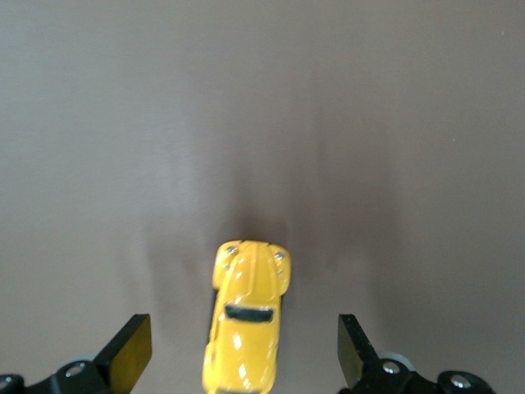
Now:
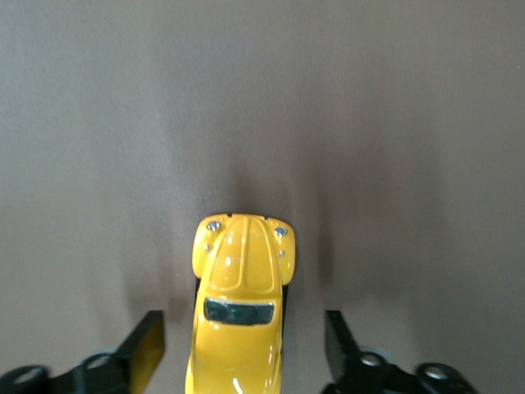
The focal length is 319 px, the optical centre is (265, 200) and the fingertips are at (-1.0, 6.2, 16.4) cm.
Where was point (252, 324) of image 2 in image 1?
[258, 323]
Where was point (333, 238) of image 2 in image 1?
[319, 260]
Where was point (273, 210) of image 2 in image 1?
[274, 238]
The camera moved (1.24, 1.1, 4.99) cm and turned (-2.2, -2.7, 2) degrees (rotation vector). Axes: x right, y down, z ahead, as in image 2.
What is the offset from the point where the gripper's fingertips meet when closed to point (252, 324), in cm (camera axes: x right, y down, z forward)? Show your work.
Same point in image 1: (258, 323)
Lens distortion: small
Corrected for the turn = (258, 323) rotated by (2.2, 2.7, -2) degrees = (277, 309)
Parallax in x = 277 - 252 = 25 px
Pixels from centre = 277 - 265 = 12 px
Depth = (focal length × move right - pixels from centre × move ahead) / parallax = (319 × 1.24 - 12 × 4.99) / 25 = (395.56 - 59.88) / 25 = 335.68 / 25 = 13.4 cm
Right of the camera = (x - centre x) × depth / focal length = (252 - 265) × 13.4 / 319 = -0.5 cm
Down from the camera = (y - centre y) × depth / focal length = (324 - 200) × 13.4 / 319 = 5.2 cm
Offset = (right, down, depth) - fingertips = (-0.5, 5.2, 13.4) - (-1.0, 6.2, 16.4) = (0.5, -1.0, -3.0) cm
Would the fingertips close on that exact spot? maybe
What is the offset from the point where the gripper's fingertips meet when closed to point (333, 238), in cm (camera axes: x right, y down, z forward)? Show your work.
Same point in image 1: (319, 260)
Lens distortion: small
Corrected for the turn = (319, 260) rotated by (2.2, 2.7, -2) degrees = (336, 246)
Parallax in y = 246 - 238 = 8 px, too small to triangulate
Estimated depth ≈ 15.7 cm
Right of the camera = (x - centre x) × depth / focal length = (333 - 265) × 15.7 / 319 = 3.3 cm
Down from the camera = (y - centre y) × depth / focal length = (238 - 200) × 15.7 / 319 = 1.9 cm
Offset = (right, down, depth) - fingertips = (3.3, 1.9, 15.7) - (-1.0, 6.2, 16.4) = (4.3, -4.3, -0.7) cm
Would the fingertips close on that exact spot? no
